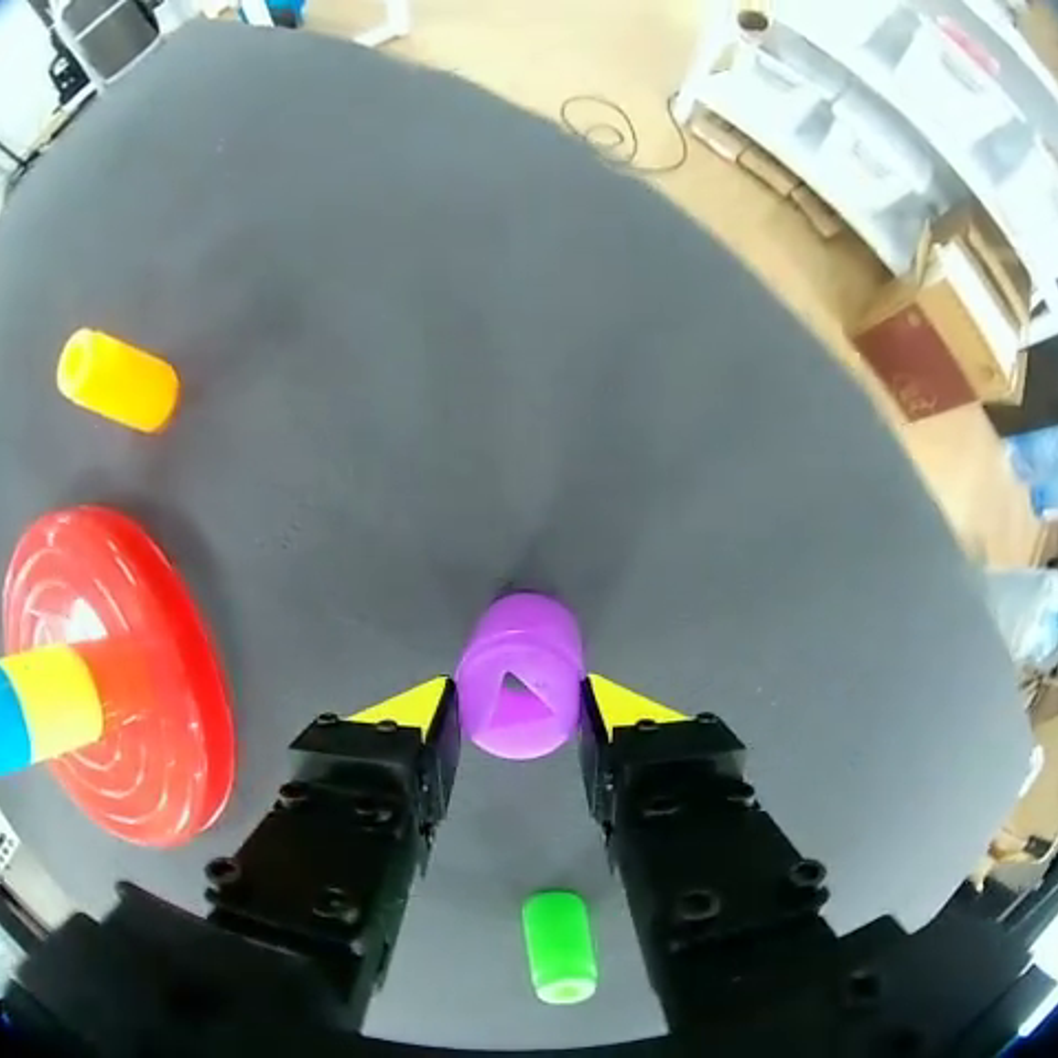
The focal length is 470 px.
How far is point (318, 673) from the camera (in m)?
0.157
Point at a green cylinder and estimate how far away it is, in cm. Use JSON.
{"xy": [552, 915], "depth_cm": 14.4}
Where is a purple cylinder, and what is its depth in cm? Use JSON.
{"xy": [519, 677], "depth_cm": 10.3}
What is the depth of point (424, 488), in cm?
16.1
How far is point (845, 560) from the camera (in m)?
0.169
